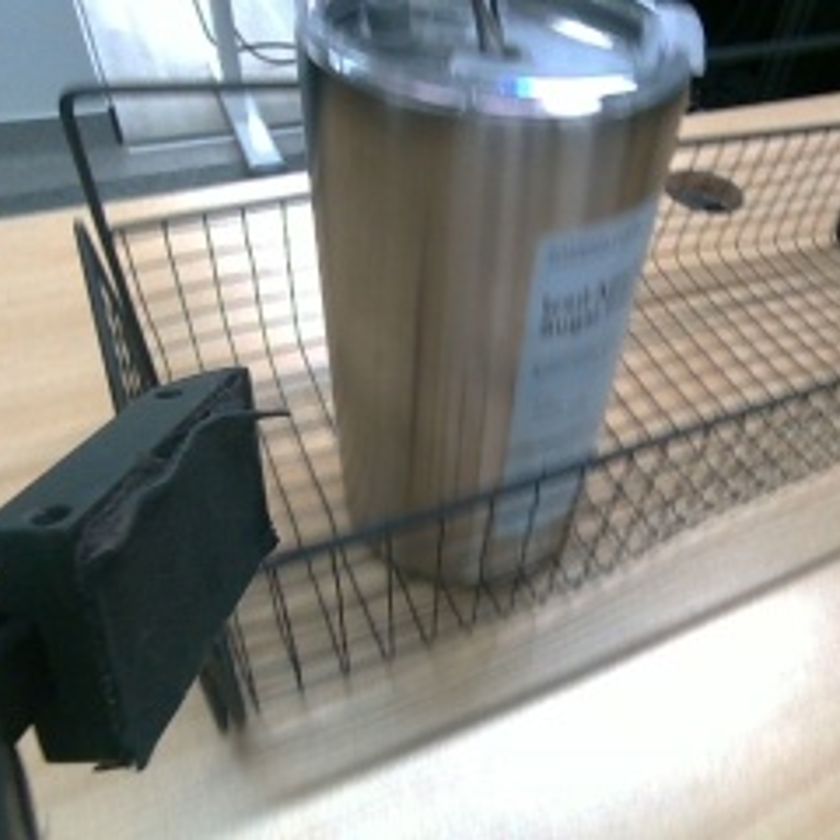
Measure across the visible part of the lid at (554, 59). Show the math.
Physical size ~ 8.0 cm
Edges: (309, 59), (701, 59)
Apparent size = 701 - 309 = 392 px
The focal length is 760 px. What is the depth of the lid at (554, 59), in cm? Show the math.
Depth = focal length * physical size / apparent size = 760 * 8.0 / 392 = 15.5 cm
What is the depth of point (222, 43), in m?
1.64
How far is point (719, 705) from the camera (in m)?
0.24
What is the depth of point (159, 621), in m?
0.07
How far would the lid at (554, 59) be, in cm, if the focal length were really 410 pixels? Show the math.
Depth = focal length * physical size / apparent size = 410 * 8.0 / 392 = 8.4 cm
